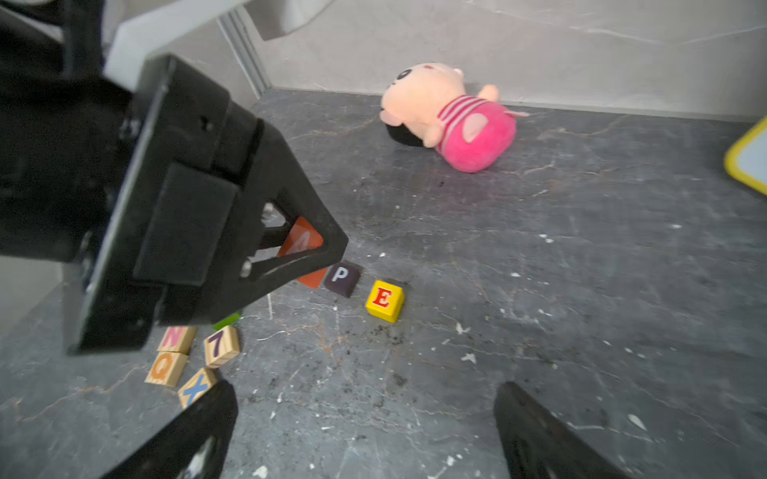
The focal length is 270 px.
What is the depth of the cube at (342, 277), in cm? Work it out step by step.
Real span: about 3.2 cm
Edge pixels: (335, 292), (349, 264)
Span in the image = sqrt((349 - 335)^2 + (292 - 264)^2) = 31 px
Distance = focal length * real span / span in the image = 270 * 3.2 / 31 = 27.9 cm
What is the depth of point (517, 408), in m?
0.082
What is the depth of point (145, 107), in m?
0.061
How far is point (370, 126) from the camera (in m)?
0.460
